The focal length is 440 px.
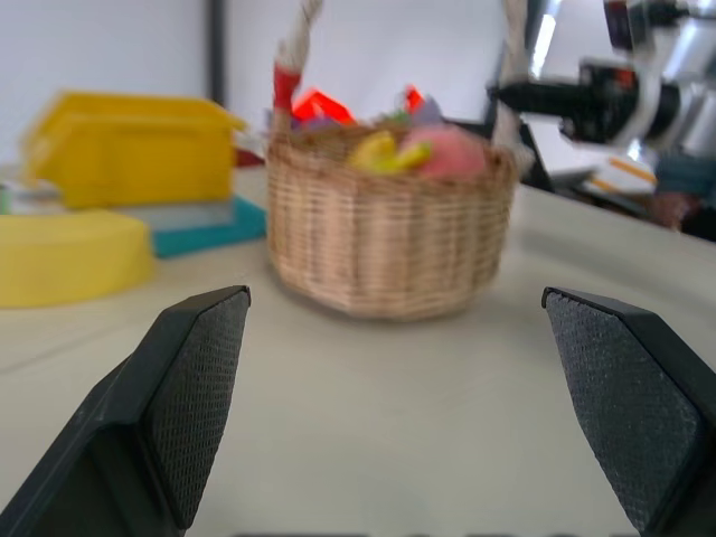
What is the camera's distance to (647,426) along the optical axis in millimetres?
67

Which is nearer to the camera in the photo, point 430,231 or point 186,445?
point 186,445

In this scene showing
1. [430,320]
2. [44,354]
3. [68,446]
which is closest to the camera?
[68,446]

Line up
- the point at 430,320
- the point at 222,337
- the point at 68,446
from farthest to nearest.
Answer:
the point at 430,320, the point at 222,337, the point at 68,446

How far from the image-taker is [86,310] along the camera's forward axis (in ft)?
1.013

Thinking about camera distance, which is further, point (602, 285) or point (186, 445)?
point (602, 285)

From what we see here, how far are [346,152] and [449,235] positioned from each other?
0.539 ft

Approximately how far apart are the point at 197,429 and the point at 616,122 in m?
0.370

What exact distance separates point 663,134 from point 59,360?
1.475 ft

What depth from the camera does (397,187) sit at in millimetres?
281

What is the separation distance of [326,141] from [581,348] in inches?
14.22

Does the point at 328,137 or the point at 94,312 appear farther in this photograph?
the point at 328,137

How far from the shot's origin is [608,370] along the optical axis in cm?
7.8

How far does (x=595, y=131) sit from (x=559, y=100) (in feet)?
0.125

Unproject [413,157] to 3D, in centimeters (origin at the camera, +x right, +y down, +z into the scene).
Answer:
(4.3, -9.0, 34.5)

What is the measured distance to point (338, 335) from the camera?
311 mm

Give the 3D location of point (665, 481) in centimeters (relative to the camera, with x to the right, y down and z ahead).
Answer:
(4.4, 3.0, 6.3)

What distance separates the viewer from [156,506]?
0.065m

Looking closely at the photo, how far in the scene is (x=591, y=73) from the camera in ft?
1.095

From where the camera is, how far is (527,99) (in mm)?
343

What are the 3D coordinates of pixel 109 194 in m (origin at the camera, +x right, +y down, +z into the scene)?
(-0.219, -0.069, 0.387)

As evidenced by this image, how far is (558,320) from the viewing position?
97 mm
